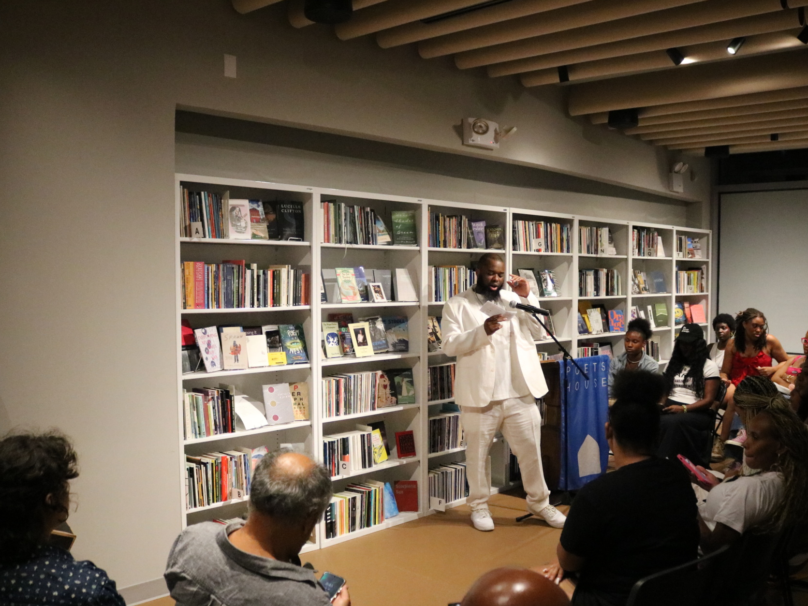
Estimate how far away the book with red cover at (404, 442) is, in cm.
519.5
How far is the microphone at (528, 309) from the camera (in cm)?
496.9
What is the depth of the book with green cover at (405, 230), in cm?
510.9
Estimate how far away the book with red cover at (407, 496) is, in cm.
517.2
